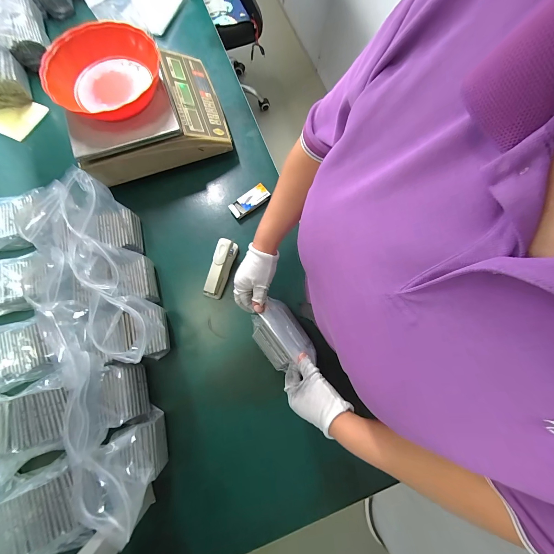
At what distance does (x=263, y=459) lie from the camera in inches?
18.81

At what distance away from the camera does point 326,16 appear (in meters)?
1.24

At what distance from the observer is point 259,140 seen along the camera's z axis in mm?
611

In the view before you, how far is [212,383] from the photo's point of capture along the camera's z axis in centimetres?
51.3

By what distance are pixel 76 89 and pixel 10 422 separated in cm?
61.5

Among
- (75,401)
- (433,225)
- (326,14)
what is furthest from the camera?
(326,14)

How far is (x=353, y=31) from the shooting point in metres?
1.33

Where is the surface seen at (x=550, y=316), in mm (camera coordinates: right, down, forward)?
(151, 22, 140)

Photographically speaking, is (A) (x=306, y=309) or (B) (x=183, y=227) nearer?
(A) (x=306, y=309)

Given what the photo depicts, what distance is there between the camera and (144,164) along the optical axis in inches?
21.13

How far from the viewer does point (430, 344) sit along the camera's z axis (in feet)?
0.63

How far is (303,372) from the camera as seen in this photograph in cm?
38.8

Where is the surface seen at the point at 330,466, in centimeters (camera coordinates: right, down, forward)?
(9.8, 35.1, 46.9)

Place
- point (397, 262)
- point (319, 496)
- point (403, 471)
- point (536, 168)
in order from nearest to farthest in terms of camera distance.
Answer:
point (536, 168)
point (397, 262)
point (403, 471)
point (319, 496)

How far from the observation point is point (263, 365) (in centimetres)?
53.5

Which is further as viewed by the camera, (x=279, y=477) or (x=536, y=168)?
(x=279, y=477)

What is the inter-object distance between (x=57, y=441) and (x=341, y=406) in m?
0.46

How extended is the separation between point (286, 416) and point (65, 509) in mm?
373

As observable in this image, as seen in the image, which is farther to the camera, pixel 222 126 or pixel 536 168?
pixel 222 126

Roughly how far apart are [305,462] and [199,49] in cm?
103.0

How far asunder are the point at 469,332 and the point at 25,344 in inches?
26.25

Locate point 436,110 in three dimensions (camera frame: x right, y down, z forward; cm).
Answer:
(10.7, -11.2, 17.1)

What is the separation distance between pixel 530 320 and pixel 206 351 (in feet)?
1.60
